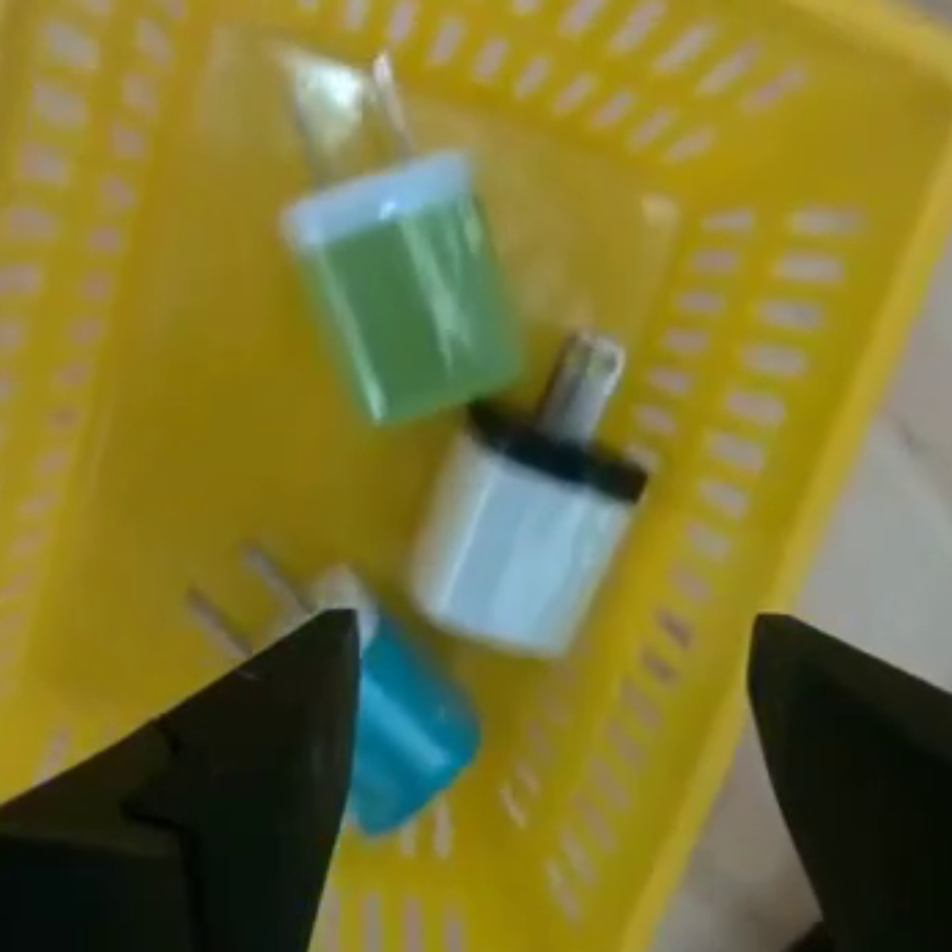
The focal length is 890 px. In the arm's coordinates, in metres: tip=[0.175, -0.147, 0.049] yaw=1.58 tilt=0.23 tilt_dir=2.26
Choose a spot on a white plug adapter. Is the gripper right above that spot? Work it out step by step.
White plug adapter: at (519, 536)
Where the gripper would land: (504, 572)
Offset right in the image: about 0.002 m
Offset up in the image: about 0.006 m
Image right, in the arm's axes = (cos(yaw), sin(yaw)) = (cos(1.58), sin(1.58)) = (-0.009, 1.000)
Image up, in the arm's axes = (-sin(yaw), cos(yaw)) = (-1.000, -0.009)
Move = offset right * image right + offset up * image up = 0.002 * (-0.009, 1.000) + 0.006 * (-1.000, -0.009) = (-0.006, 0.002) m
Goal = tip + move = (0.175, -0.147) + (-0.006, 0.002) = (0.169, -0.145) m
Distance to move = sqrt((-0.006)^2 + 0.002^2) = 0.006 m
Lined up (within 0.02 m)? 0.006 < 0.02, so yes
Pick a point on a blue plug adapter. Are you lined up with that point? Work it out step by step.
Blue plug adapter: at (396, 733)
Where the gripper would land: (504, 572)
Offset right in the image: about -0.017 m
Offset up in the image: about -0.027 m
Image right, in the arm's axes = (cos(yaw), sin(yaw)) = (cos(1.58), sin(1.58)) = (-0.009, 1.000)
Image up, in the arm's axes = (-sin(yaw), cos(yaw)) = (-1.000, -0.009)
Move = offset right * image right + offset up * image up = -0.017 * (-0.009, 1.000) + (-0.027) * (-1.000, -0.009) = (0.027, -0.017) m
Goal = tip + move = (0.175, -0.147) + (0.027, -0.017) = (0.202, -0.164) m
Distance to move = sqrt(0.027^2 + (-0.017)^2) = 0.032 m
Lined up (within 0.02 m)? 0.032 >= 0.02, so no
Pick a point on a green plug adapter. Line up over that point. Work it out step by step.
Green plug adapter: at (396, 283)
Where the gripper would land: (504, 572)
Offset right in the image: about -0.017 m
Offset up in the image: about 0.044 m
Image right, in the arm's axes = (cos(yaw), sin(yaw)) = (cos(1.58), sin(1.58)) = (-0.009, 1.000)
Image up, in the arm's axes = (-sin(yaw), cos(yaw)) = (-1.000, -0.009)
Move = offset right * image right + offset up * image up = -0.017 * (-0.009, 1.000) + 0.044 * (-1.000, -0.009) = (-0.044, -0.017) m
Goal = tip + move = (0.175, -0.147) + (-0.044, -0.017) = (0.131, -0.164) m
Distance to move = sqrt((-0.044)^2 + (-0.017)^2) = 0.047 m
Lined up already (within 0.02 m)? 0.047 >= 0.02, so no
